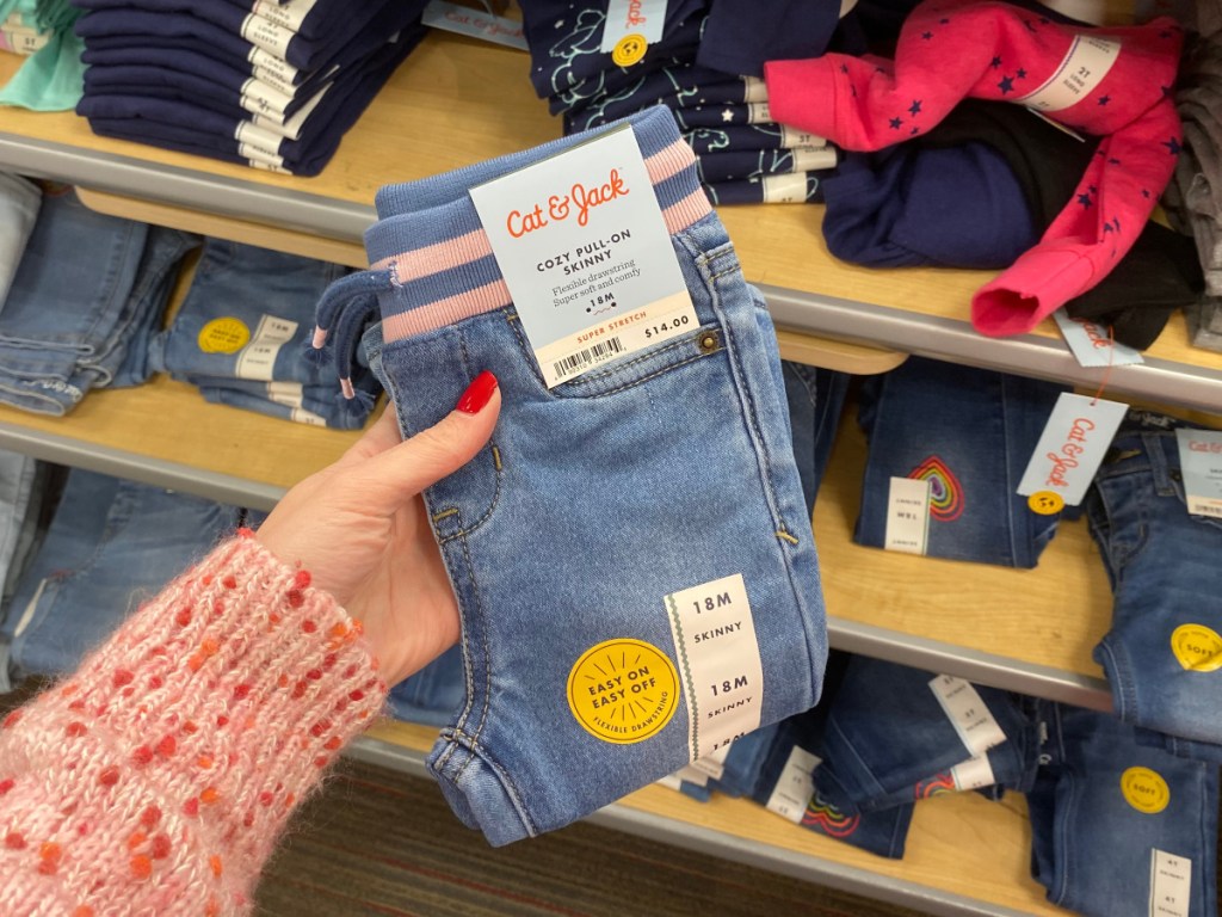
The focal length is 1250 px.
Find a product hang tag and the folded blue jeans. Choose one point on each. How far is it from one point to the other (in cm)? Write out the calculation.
Product hang tag: pixel (586, 254), depth ≈ 39.3 cm
Folded blue jeans: pixel (639, 533), depth ≈ 41.6 cm
Difference across the image ≈ 9.1 cm
Depth difference = 41.6 - 39.3 = 2.3 cm
Total distance = sqrt(difference across the image^2 + depth difference^2) = sqrt(9.1^2 + 2.3^2) = 9.4 cm
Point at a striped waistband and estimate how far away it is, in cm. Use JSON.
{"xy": [466, 256], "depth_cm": 39.0}
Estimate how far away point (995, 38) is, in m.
0.441
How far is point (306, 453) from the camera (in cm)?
61.5
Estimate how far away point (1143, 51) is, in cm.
44.9
